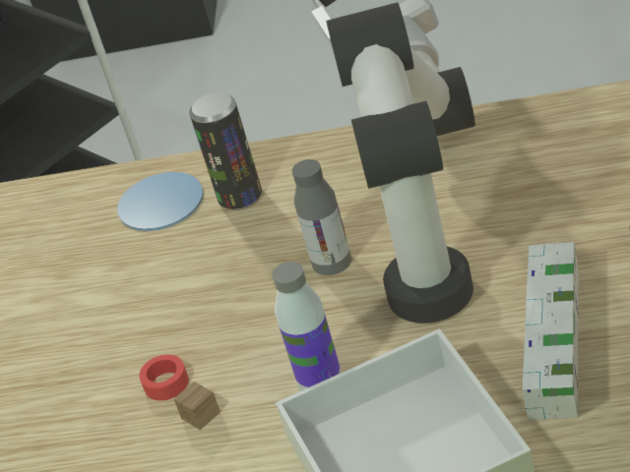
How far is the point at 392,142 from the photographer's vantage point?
1448mm

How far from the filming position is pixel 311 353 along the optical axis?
4.883ft

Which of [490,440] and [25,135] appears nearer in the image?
[490,440]

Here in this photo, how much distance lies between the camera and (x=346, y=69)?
4.987ft

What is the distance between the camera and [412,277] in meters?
1.558

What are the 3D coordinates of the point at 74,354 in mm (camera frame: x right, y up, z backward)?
(-255, -126, -1653)

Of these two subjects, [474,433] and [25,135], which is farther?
[25,135]

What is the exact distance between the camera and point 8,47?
2.415 m

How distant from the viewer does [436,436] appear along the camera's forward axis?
1452mm

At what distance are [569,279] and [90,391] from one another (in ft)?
1.644

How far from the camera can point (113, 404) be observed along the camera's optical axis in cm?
158.2

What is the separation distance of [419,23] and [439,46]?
1.461 metres

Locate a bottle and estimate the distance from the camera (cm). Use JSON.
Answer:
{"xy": [303, 326], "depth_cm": 146.6}

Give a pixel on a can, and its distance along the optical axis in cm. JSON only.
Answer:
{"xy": [225, 150], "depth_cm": 172.5}

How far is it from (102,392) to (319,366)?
0.245 m

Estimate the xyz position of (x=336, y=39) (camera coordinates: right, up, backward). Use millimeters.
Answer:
(21, 191, -1514)

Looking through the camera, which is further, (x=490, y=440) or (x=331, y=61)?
(x=331, y=61)

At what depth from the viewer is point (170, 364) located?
1.590 m
